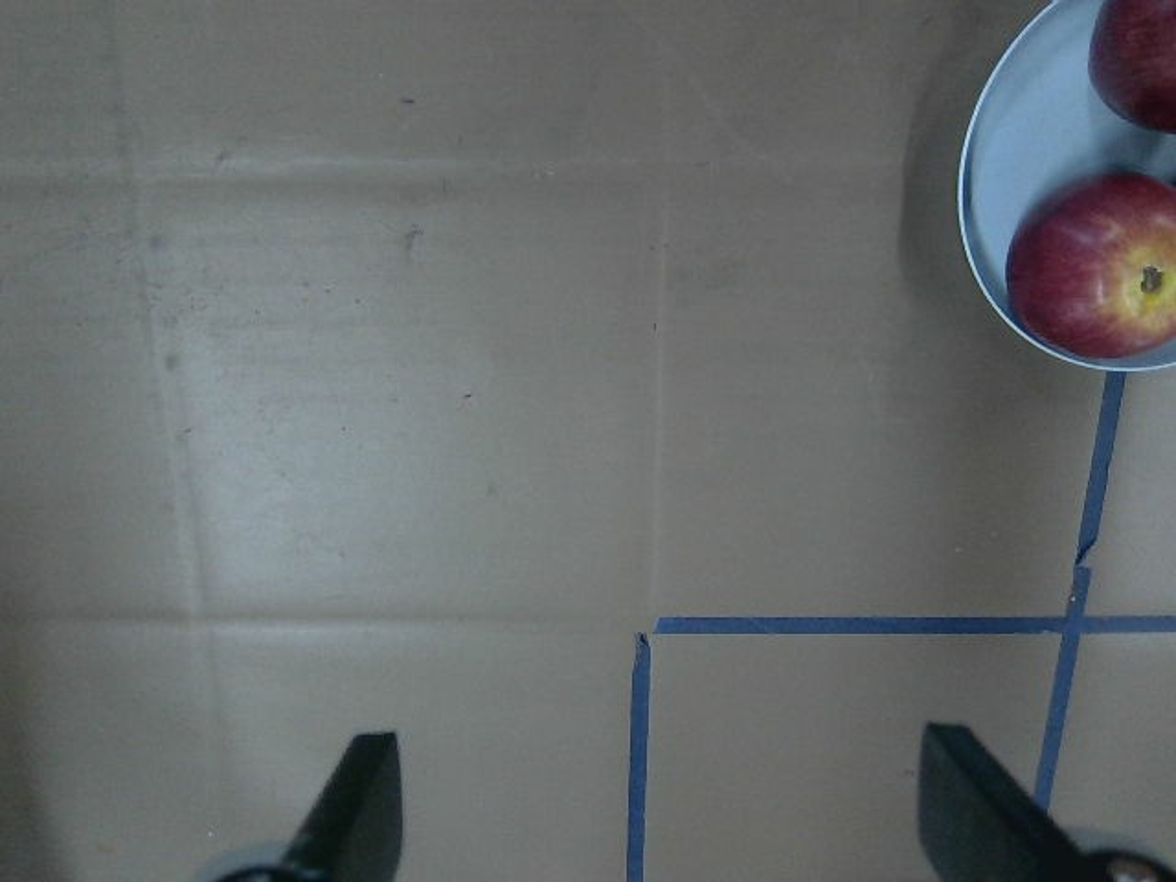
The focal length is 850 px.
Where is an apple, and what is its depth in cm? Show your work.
Location: (1092, 252)
Endpoints: (1090, 179), (1090, 357)
Span in the image = 357 − 179 = 178 px
Real span ≈ 7.6 cm
Depth = focal length × real span ÷ span in the image = 850 × 7.6 ÷ 178 = 36.3 cm
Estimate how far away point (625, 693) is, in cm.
47.5
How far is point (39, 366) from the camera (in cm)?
42.2
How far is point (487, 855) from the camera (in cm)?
50.4
